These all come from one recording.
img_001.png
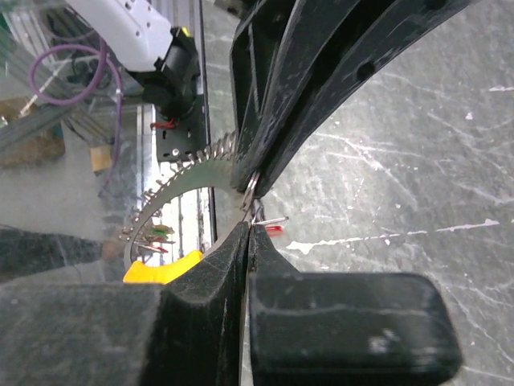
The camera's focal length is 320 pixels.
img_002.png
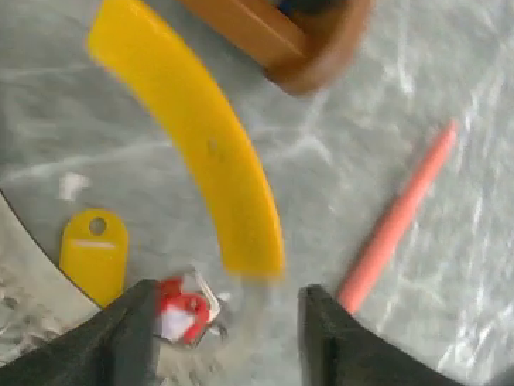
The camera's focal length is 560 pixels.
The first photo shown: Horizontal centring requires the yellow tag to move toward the right.
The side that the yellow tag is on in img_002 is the left.
